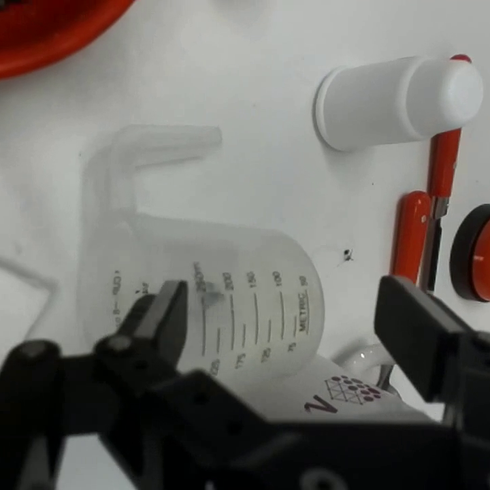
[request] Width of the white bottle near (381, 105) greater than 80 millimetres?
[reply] No.
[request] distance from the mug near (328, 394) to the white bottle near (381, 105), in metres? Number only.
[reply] 0.144
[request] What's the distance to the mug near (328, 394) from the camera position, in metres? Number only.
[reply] 0.250
